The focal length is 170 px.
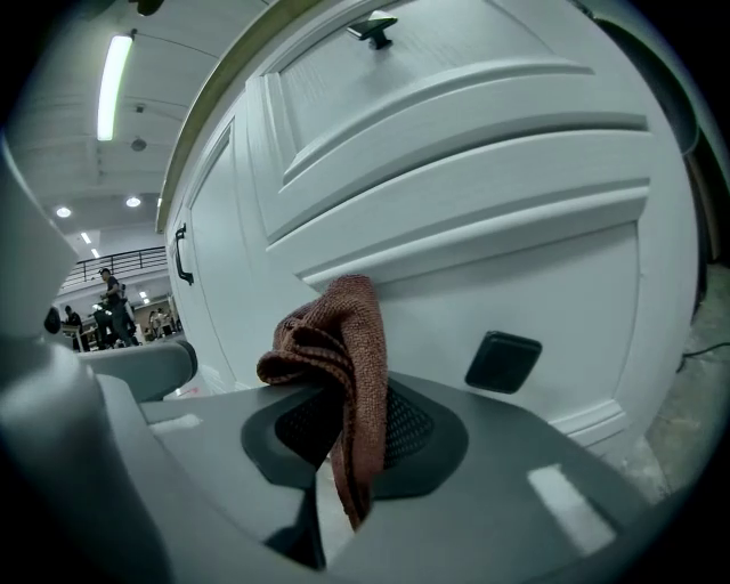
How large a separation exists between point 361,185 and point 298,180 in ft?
0.16

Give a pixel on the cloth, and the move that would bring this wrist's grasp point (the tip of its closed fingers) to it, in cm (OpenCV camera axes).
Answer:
[338,348], offset (-0.5, -2.3, -2.7)

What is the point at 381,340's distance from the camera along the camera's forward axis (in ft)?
0.27

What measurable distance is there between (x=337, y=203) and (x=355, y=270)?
41 millimetres

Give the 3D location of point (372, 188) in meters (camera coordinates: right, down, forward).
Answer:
(0.004, -0.051, 0.083)

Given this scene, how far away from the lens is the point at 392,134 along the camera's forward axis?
0.232 ft

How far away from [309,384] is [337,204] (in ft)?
0.32

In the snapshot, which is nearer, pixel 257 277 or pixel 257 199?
pixel 257 199

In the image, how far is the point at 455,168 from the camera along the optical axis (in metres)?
0.06

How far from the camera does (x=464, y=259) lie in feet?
0.24

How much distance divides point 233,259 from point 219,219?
0.210ft

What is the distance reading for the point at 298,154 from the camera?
0.329 feet

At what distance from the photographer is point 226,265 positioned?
180 millimetres

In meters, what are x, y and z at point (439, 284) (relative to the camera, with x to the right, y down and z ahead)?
(0.038, 0.000, 0.083)

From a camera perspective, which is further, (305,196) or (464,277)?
(305,196)

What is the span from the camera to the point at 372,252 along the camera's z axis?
3.53 inches

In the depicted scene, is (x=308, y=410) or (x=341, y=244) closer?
(x=308, y=410)

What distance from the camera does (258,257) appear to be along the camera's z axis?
0.14 meters
